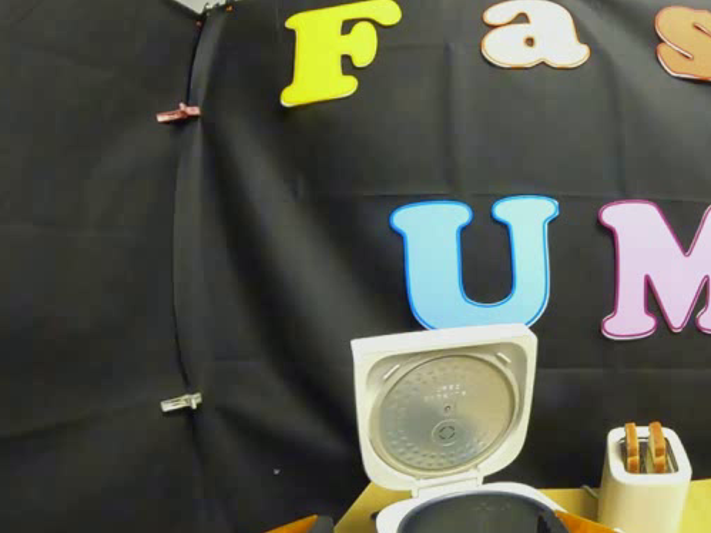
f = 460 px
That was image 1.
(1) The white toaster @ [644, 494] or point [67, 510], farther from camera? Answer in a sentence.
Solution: Given the white toaster @ [644, 494] and point [67, 510], the farther one from the lens is point [67, 510].
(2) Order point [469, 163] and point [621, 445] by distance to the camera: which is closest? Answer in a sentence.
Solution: Between point [469, 163] and point [621, 445], the one closer to the camera is point [621, 445].
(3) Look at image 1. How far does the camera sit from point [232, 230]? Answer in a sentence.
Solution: Looking through the camera, point [232, 230] is about 100.4 cm away.
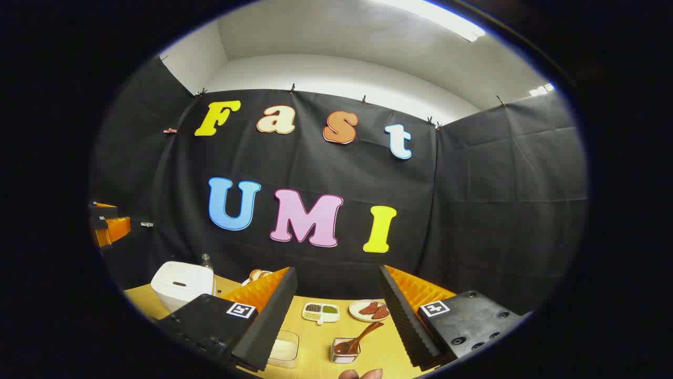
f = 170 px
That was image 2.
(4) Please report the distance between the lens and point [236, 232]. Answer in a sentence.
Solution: The camera is separated from point [236, 232] by 80.0 cm.
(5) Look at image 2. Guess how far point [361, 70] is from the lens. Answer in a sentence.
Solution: In camera coordinates, point [361, 70] has a depth of 132.8 cm.
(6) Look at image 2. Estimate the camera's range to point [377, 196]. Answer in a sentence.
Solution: The distance from the camera to point [377, 196] is 95.3 cm.
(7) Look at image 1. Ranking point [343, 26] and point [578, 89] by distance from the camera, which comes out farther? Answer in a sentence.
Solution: Of point [343, 26] and point [578, 89], the one farther from the camera is point [343, 26].
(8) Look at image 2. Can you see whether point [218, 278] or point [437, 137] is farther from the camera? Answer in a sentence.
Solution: In terms of distance to the camera, between point [218, 278] and point [437, 137] the larger belongs to point [437, 137].
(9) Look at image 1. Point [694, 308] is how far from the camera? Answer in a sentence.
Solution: From the look of it, point [694, 308] is 70.6 cm from the camera.
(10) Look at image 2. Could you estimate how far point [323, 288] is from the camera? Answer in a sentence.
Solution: Point [323, 288] lies at roughly 82.6 cm from the camera.
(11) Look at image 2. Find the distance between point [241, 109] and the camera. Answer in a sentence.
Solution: The depth at point [241, 109] is 85.6 cm.
